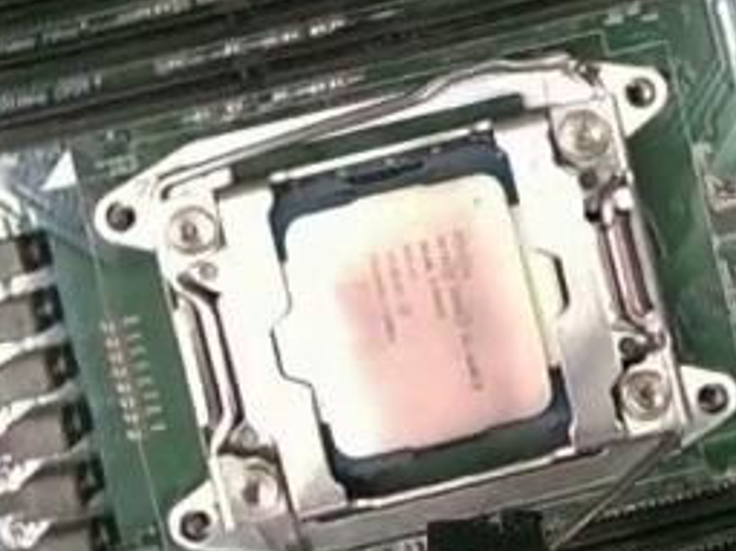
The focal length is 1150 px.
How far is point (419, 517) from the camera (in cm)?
19.9
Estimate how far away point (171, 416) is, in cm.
20.1
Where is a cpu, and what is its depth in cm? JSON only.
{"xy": [422, 324], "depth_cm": 19.5}
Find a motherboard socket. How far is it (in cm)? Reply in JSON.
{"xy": [229, 284], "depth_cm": 19.9}
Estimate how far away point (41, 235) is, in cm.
20.1
